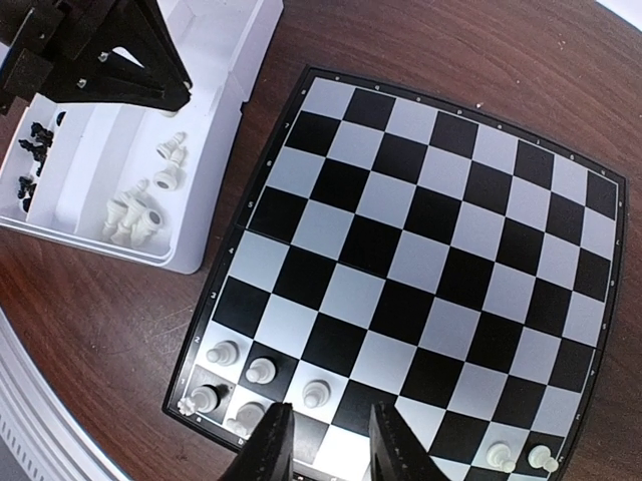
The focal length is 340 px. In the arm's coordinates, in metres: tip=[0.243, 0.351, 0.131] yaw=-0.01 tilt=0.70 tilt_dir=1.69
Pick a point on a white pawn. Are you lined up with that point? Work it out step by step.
White pawn: pixel (262, 373)
Where the gripper would land if it went straight down: (351, 376)
Gap right in the picture: about -0.050 m
Gap up in the picture: about 0.002 m
Picture right, in the arm's axes = (cos(yaw), sin(yaw)) = (cos(-0.01), sin(-0.01)) = (1.000, -0.010)
Picture up, in the arm's axes = (-sin(yaw), cos(yaw)) = (0.010, 1.000)
Move = gap right * picture right + gap up * picture up = -0.050 * (1.000, -0.010) + 0.002 * (0.010, 1.000) = (-0.050, 0.003) m
Target = tip + move = (0.243, 0.351) + (-0.050, 0.003) = (0.193, 0.354) m
Length of the move = sqrt((-0.050)^2 + 0.003^2) = 0.050 m
Lined up (within 0.02 m)? 0.050 >= 0.02, so no
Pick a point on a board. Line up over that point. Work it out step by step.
Board: pixel (419, 256)
Where the gripper would land if it went straight down: (351, 376)
Gap right in the picture: about 0.044 m
Gap up in the picture: about 0.070 m
Picture right, in the arm's axes = (cos(yaw), sin(yaw)) = (cos(-0.01), sin(-0.01)) = (1.000, -0.010)
Picture up, in the arm's axes = (-sin(yaw), cos(yaw)) = (0.010, 1.000)
Move = gap right * picture right + gap up * picture up = 0.044 * (1.000, -0.010) + 0.070 * (0.010, 1.000) = (0.045, 0.070) m
Target = tip + move = (0.243, 0.351) + (0.045, 0.070) = (0.288, 0.421) m
Length of the move = sqrt(0.045^2 + 0.070^2) = 0.083 m
Already lined up (within 0.02 m)? 0.083 >= 0.02, so no
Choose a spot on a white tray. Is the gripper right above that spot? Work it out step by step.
White tray: pixel (103, 150)
Where the gripper would land if it went straight down: (351, 376)
Gap right in the picture: about -0.187 m
Gap up in the picture: about 0.159 m
Picture right, in the arm's axes = (cos(yaw), sin(yaw)) = (cos(-0.01), sin(-0.01)) = (1.000, -0.010)
Picture up, in the arm's axes = (-sin(yaw), cos(yaw)) = (0.010, 1.000)
Move = gap right * picture right + gap up * picture up = -0.187 * (1.000, -0.010) + 0.159 * (0.010, 1.000) = (-0.185, 0.161) m
Target = tip + move = (0.243, 0.351) + (-0.185, 0.161) = (0.058, 0.512) m
Length of the move = sqrt((-0.185)^2 + 0.161^2) = 0.245 m
Lined up (within 0.02 m)? 0.245 >= 0.02, so no
